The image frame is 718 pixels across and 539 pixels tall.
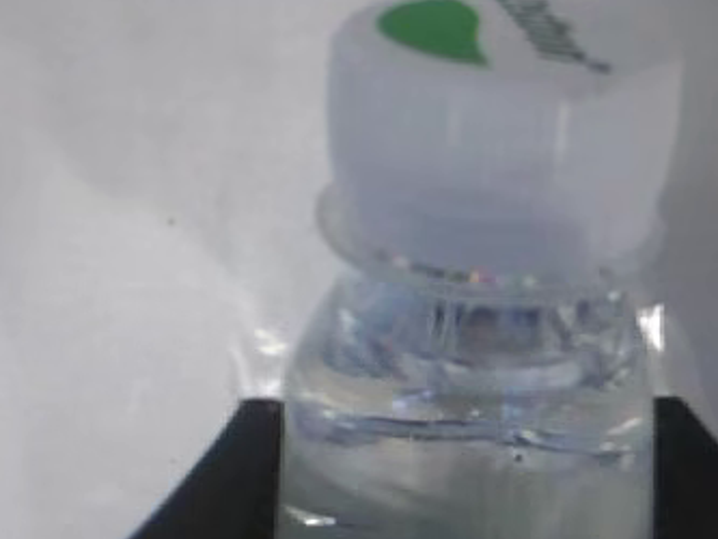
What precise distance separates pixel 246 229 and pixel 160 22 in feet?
0.098

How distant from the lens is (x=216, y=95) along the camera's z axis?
13.8cm

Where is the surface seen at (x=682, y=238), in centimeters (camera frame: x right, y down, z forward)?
(4.0, -0.4, 12.9)

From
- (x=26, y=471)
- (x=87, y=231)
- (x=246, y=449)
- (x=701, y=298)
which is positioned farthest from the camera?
(x=26, y=471)

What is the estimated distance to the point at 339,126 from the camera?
0.133 meters

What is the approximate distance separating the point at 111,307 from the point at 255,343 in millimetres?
22

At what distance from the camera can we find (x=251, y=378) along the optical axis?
0.159m

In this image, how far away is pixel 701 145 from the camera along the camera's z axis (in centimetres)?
12.3

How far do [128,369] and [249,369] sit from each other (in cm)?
2.0

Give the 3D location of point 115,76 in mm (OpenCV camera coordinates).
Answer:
(-32, -25, 141)

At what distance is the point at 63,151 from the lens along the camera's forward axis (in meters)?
0.149

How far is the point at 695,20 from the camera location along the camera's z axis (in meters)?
0.116

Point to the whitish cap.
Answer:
[494,119]

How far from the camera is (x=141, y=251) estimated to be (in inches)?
6.05

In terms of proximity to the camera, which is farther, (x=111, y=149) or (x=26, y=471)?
(x=26, y=471)

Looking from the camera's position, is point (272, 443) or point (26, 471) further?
point (26, 471)

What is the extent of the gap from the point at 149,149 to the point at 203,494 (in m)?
0.062

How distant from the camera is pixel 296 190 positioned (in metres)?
0.142
